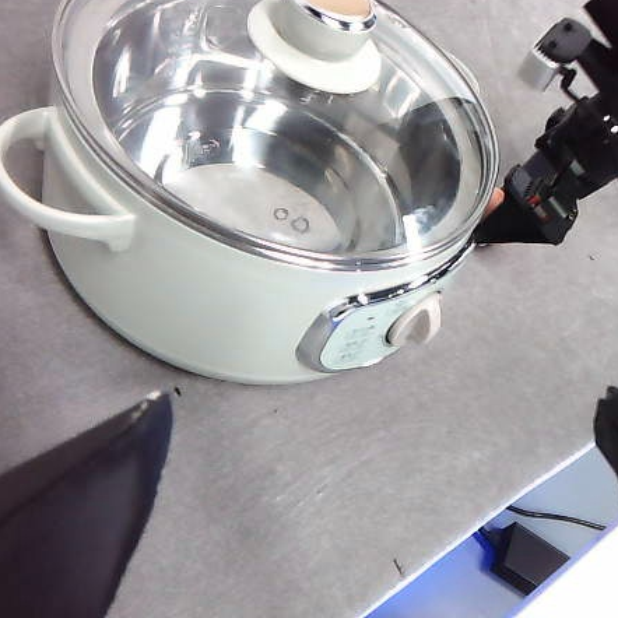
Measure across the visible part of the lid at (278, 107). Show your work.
Physical span ≈ 23.4 cm
Opposite edges: (55, 23), (491, 187)
Span in pixels = √((491 − 55)² + (187 − 23)²) = 466 px
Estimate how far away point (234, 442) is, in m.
0.360
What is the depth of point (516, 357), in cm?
48.4
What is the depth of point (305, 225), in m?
0.457
